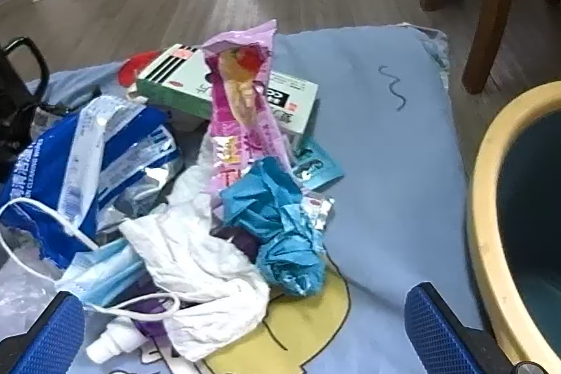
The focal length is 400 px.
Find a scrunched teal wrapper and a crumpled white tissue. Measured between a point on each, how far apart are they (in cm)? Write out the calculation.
Scrunched teal wrapper: pixel (278, 225), depth ≈ 20.8 cm
Crumpled white tissue: pixel (206, 264), depth ≈ 20.9 cm
Gap across the image ≈ 4.3 cm
Depth gap = 20.9 - 20.8 = 0.1 cm
Straight-line distance = √(gap across the image² + depth gap²) = √(4.3² + 0.1²) = 4.3 cm
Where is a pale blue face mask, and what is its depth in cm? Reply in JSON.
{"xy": [102, 271], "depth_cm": 20.7}
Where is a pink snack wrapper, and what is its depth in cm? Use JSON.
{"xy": [238, 115], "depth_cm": 25.2}
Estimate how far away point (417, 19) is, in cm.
77.4
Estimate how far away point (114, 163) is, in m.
0.27
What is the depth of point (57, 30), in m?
1.30
